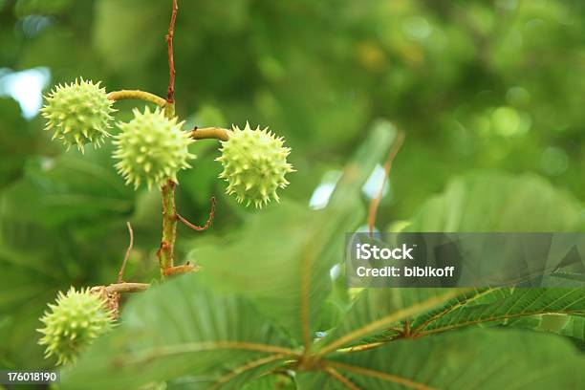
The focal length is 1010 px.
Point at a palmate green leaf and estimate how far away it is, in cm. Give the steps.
Location: (293, 249)
Edge pixels: (248, 296), (395, 132)
Apparent span = sqrt((395 - 248)^2 + (296 - 132)^2) = 220 px
Actual span ≈ 9.9 cm
Depth = focal length * actual span / apparent span = 1010 * 9.9 / 220 = 45.5 cm
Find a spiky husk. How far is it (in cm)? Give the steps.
Location: (254, 164)
Edge pixels: (246, 123), (263, 205)
Apparent span = sqrt((263 - 246)^2 + (205 - 123)^2) = 84 px
Actual span ≈ 4.9 cm
Depth = focal length * actual span / apparent span = 1010 * 4.9 / 84 = 58.9 cm
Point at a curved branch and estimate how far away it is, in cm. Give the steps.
Location: (137, 97)
Edge pixels: (108, 94), (165, 100)
Apparent span = sqrt((165 - 108)^2 + (100 - 94)^2) = 57 px
Actual span ≈ 3.3 cm
Depth = focal length * actual span / apparent span = 1010 * 3.3 / 57 = 58.5 cm
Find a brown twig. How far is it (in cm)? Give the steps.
Location: (381, 188)
Edge pixels: (370, 235), (400, 131)
Apparent span = sqrt((400 - 370)^2 + (235 - 131)^2) = 108 px
Actual span ≈ 6.4 cm
Depth = focal length * actual span / apparent span = 1010 * 6.4 / 108 = 59.9 cm
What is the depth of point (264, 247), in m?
0.440
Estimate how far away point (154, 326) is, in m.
0.453
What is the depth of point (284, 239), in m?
0.440
